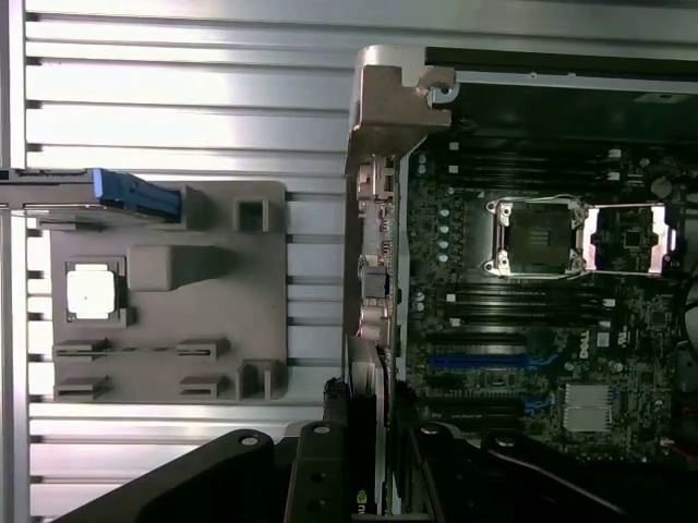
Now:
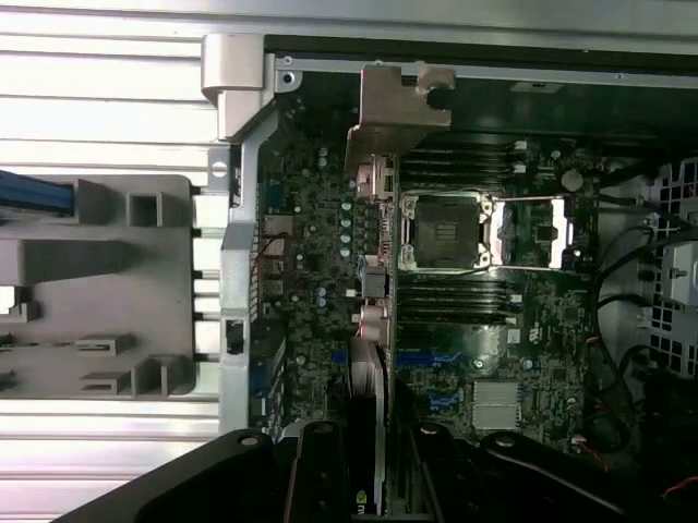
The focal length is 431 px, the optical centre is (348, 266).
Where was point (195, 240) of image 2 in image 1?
[289, 245]
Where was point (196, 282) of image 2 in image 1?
[290, 287]
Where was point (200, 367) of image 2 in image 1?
[292, 372]
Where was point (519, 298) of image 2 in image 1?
[613, 302]
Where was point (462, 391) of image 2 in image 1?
[554, 394]
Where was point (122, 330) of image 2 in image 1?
[217, 335]
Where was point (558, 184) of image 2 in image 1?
[647, 191]
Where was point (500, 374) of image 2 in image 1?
[589, 377]
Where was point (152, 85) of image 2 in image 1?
[248, 93]
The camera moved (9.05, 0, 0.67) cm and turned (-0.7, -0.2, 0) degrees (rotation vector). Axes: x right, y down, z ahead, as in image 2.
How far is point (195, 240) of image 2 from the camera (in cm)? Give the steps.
Match in image 1: (289, 245)
Lens distortion: small
Corrected for the turn = (289, 245) rotated by (0.7, 0.2, 0) degrees = (290, 240)
Disparity in x = 290 − 195 = 95 px
Pixels from centre = 290 − 348 = -58 px
Depth = (focal length × move right − pixels from centre × move ahead) ÷ disparity = (431 × 9.05 − (-58) × 0.67) ÷ 95 = (3900.55 − (-38.86)) ÷ 95 = 3939.41 ÷ 95 = 41.5 cm
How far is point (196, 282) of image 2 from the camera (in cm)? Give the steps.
Match in image 1: (290, 287)
Lens distortion: small
Corrected for the turn = (290, 287) rotated by (0.7, 0.2, 0) degrees = (292, 282)
Disparity in x = 292 − 196 = 96 px
Pixels from centre = 292 − 348 = -56 px
Depth = (focal length × move right − pixels from centre × move ahead) ÷ disparity = (431 × 9.05 − (-56) × 0.67) ÷ 96 = (3900.55 − (-37.52)) ÷ 96 = 3938.07 ÷ 96 = 41.0 cm
